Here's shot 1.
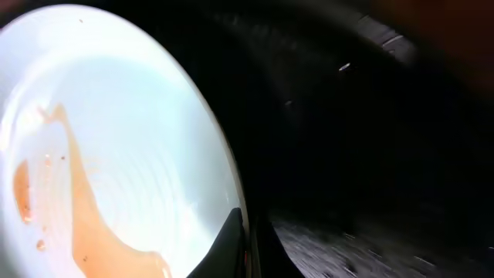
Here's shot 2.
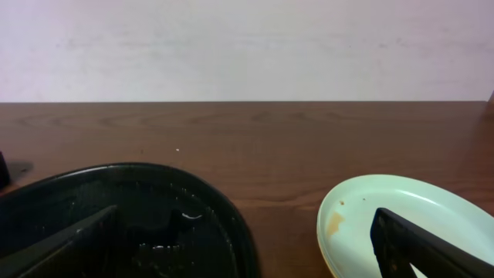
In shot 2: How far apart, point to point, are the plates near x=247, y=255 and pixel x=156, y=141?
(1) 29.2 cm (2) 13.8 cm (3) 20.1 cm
1

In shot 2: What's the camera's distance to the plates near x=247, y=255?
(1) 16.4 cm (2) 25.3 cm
2

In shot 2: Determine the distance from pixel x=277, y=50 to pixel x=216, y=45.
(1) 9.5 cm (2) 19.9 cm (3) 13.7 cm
3

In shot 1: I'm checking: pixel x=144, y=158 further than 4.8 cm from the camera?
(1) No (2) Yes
2

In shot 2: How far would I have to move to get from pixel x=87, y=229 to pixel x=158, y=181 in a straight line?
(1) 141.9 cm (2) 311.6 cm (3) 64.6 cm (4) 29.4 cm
4

